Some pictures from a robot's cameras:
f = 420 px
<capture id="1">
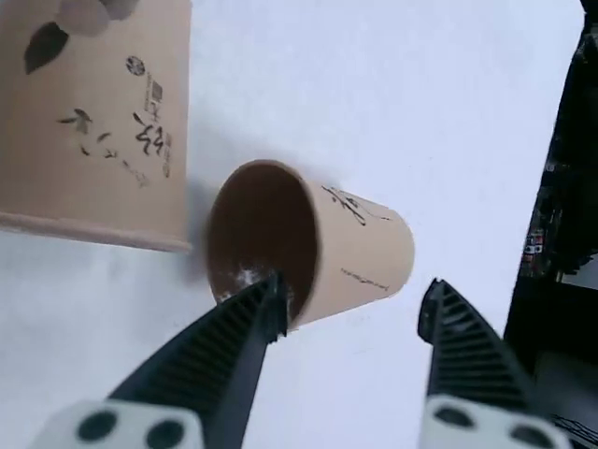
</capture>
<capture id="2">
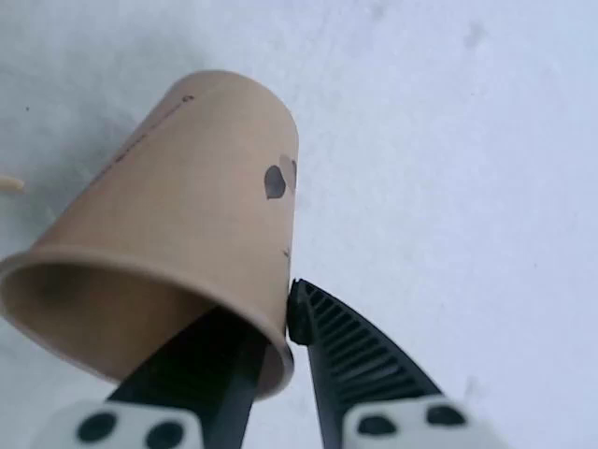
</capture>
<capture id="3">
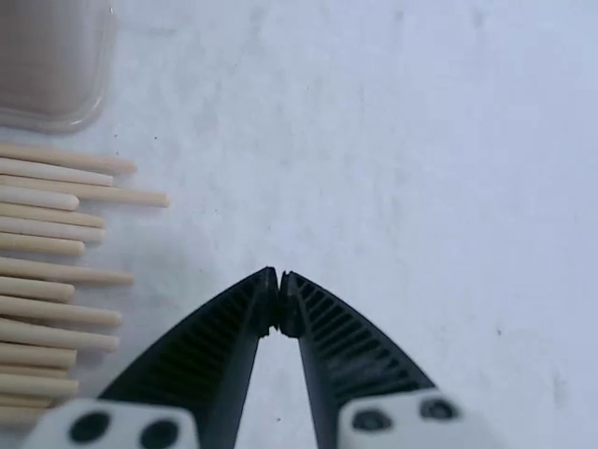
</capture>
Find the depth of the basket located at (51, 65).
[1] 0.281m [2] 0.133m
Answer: 2
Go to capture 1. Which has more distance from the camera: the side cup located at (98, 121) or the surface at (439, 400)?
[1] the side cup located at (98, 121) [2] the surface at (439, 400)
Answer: 1
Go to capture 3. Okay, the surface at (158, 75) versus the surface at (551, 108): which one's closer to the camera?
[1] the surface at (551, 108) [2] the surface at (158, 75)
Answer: 2
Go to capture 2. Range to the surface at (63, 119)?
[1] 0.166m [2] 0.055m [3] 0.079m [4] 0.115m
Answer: 1
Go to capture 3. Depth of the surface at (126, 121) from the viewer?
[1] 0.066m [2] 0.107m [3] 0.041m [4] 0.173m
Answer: 4
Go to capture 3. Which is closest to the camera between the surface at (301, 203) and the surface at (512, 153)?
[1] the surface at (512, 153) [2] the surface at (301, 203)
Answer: 2
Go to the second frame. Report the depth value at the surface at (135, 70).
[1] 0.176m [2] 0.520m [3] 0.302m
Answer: 1
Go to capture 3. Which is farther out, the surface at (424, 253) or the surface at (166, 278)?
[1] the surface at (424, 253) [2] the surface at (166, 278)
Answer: 1
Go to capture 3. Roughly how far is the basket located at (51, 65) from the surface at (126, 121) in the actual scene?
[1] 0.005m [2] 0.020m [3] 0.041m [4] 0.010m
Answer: 3
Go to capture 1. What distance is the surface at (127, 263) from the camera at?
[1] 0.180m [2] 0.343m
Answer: 1
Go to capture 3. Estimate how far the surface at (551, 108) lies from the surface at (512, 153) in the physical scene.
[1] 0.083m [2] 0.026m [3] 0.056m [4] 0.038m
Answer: 3
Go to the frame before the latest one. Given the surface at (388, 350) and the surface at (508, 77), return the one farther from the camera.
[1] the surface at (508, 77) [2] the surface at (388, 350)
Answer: 1
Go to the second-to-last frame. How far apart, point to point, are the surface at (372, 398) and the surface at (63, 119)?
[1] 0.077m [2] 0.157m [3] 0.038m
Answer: 2
